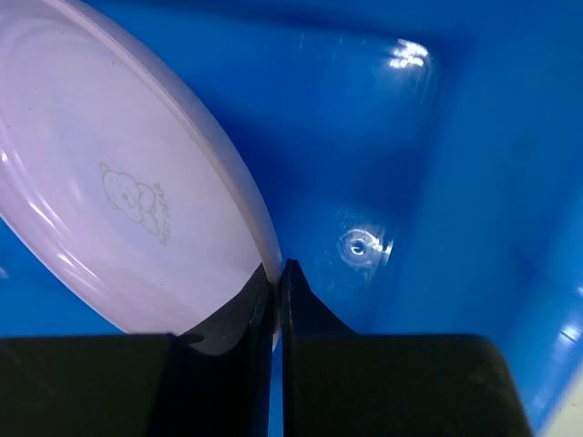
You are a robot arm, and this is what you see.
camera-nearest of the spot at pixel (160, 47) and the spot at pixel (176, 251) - the spot at pixel (176, 251)
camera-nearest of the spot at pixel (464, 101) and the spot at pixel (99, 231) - the spot at pixel (464, 101)
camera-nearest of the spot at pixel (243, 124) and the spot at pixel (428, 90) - the spot at pixel (428, 90)
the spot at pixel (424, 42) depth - 17.4 centimeters
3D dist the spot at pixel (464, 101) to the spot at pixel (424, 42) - 3.7 centimeters
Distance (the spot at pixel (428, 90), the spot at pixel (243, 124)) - 10.5 centimeters
